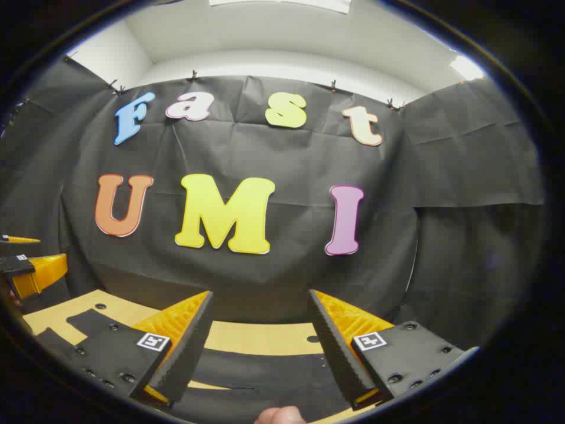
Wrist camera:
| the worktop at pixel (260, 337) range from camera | 0.505 m |
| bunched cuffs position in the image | bunched cuffs not visible |
